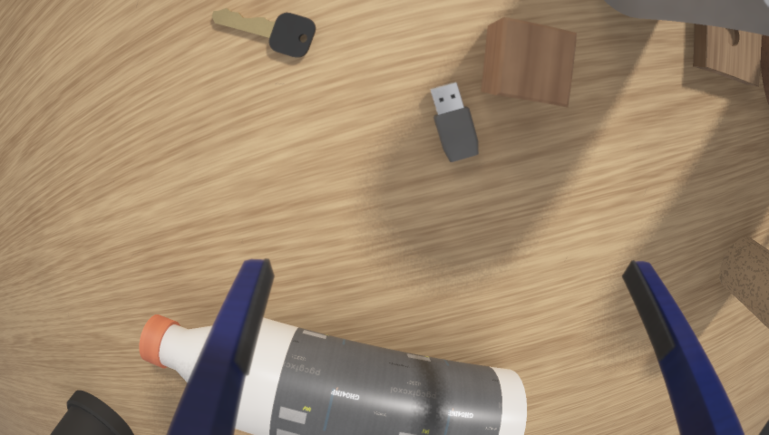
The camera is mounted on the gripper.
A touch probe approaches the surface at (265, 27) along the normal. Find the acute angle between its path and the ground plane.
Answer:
approx. 90°
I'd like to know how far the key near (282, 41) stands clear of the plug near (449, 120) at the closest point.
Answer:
approx. 57 mm
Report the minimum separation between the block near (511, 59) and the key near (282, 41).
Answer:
approx. 76 mm
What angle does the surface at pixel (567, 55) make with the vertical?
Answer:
approx. 90°
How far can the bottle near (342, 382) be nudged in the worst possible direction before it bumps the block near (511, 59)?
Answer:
approx. 135 mm
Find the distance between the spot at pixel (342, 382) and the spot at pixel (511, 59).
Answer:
approx. 158 mm
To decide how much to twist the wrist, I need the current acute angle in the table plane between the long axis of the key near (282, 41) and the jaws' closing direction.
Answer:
approx. 20°
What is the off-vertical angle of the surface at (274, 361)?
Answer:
approx. 23°
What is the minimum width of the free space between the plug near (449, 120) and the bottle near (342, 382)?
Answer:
approx. 103 mm
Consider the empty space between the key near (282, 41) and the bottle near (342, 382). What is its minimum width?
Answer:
approx. 133 mm
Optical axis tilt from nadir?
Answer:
approx. 22°
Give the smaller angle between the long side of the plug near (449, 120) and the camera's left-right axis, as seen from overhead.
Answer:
approx. 72°
